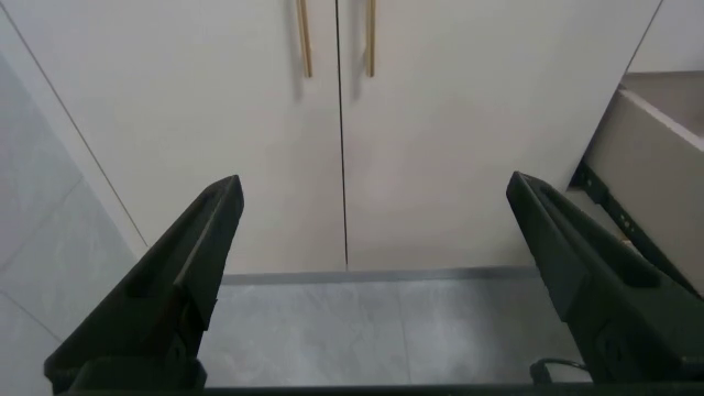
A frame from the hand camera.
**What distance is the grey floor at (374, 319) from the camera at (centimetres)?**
83.1

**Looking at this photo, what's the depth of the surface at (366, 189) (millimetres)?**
641

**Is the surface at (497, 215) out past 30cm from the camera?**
yes

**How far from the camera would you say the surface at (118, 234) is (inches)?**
27.2

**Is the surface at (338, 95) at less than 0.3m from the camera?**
no

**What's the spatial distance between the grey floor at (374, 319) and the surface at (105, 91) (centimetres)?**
67.4

